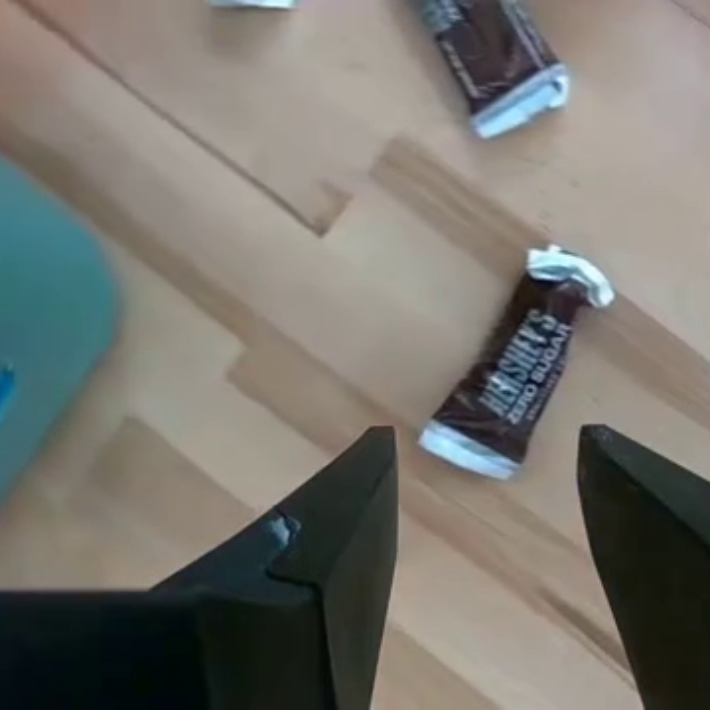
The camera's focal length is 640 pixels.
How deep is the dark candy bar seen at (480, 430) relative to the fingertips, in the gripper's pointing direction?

8.1 cm.

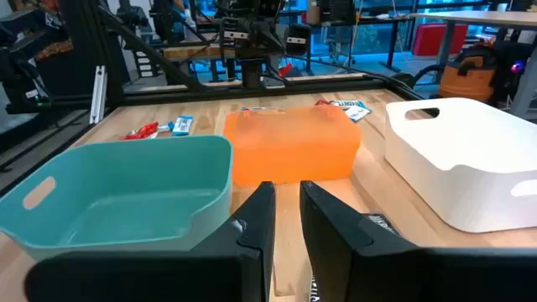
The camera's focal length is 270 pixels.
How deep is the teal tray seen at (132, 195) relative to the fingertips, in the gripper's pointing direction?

21.4 cm.

